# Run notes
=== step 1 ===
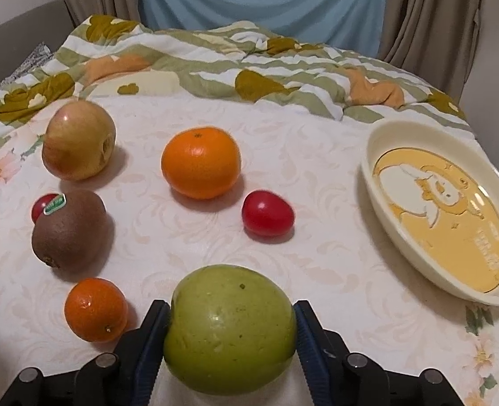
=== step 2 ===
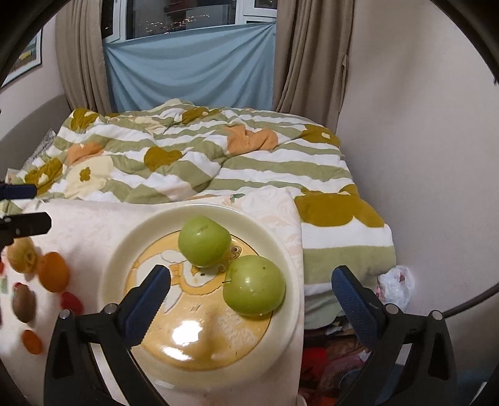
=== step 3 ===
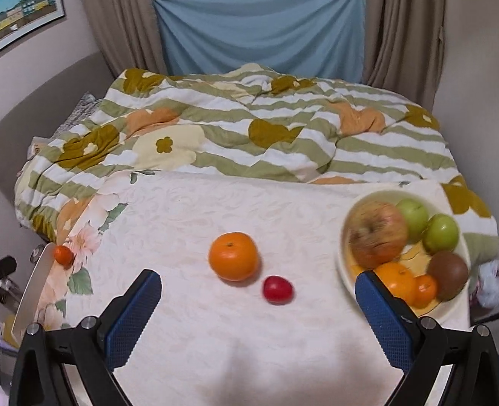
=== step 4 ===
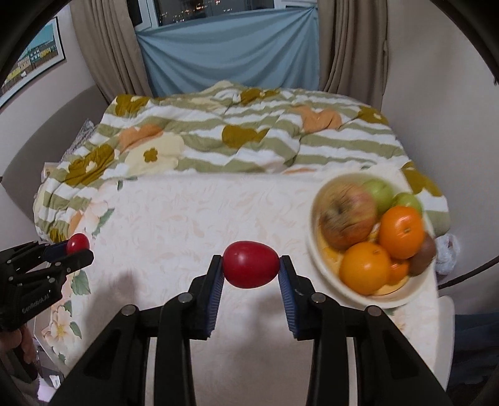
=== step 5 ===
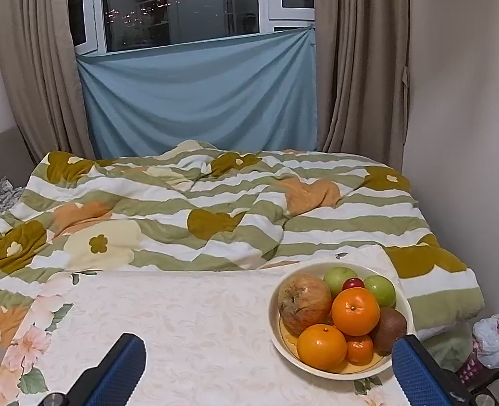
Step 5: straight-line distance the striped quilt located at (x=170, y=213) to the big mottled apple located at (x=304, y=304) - 69.7 centimeters
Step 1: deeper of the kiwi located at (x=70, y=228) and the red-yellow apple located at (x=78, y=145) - the red-yellow apple
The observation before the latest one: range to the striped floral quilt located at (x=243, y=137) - 64.5 centimeters
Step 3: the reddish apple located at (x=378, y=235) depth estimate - 21.2 centimeters
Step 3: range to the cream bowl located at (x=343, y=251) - 24.8 centimeters
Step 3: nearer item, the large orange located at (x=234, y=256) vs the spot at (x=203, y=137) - the large orange located at (x=234, y=256)
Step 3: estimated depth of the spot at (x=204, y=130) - 76.2 centimeters
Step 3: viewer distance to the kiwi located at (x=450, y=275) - 17.8 centimeters
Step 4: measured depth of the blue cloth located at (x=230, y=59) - 104.3 centimeters
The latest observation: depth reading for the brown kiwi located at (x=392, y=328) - 29.8 centimeters
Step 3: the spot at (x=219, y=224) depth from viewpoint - 32.4 centimeters
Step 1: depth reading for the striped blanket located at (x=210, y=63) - 77.1 centimeters
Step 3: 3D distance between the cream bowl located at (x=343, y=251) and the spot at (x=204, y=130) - 65.6 centimeters
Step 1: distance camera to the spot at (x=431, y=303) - 15.1 centimeters
